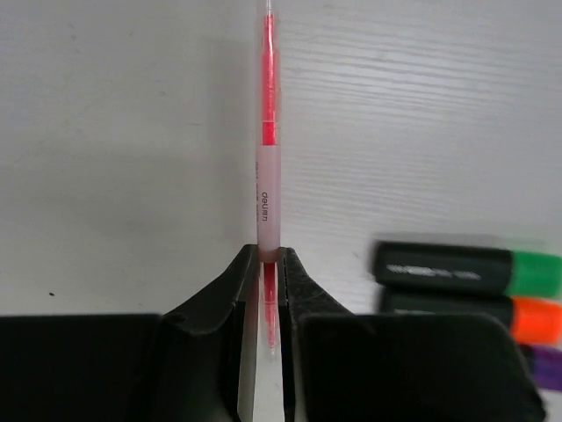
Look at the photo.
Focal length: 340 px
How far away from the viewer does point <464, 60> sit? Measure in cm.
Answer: about 17.6 cm
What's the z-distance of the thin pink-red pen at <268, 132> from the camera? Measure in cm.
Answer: about 13.3 cm
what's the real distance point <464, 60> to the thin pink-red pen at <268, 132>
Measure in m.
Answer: about 0.119 m
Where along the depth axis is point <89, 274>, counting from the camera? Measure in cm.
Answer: about 18.3 cm
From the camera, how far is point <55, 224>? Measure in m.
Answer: about 0.176 m
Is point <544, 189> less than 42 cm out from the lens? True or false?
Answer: true
